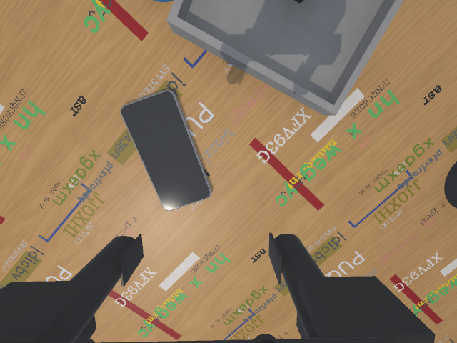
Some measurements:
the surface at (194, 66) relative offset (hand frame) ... Left 2.7 cm, up 12.8 cm, forward 17.4 cm
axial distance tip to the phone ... 17.1 cm
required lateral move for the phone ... Left
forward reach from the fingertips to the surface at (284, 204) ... 18.7 cm
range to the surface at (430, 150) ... 28.4 cm
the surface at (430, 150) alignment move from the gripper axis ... Right 28.3 cm, up 2.9 cm
